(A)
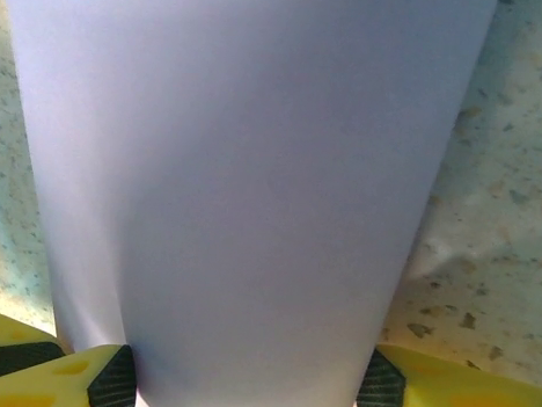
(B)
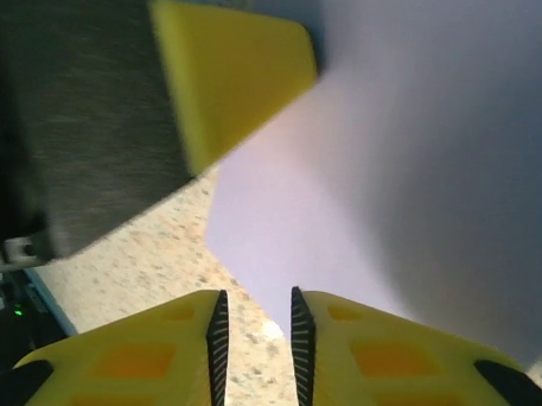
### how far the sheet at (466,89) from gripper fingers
approx 59 mm

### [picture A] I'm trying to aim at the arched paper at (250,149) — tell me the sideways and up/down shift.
I'd say 0 mm to the right and 49 mm up.

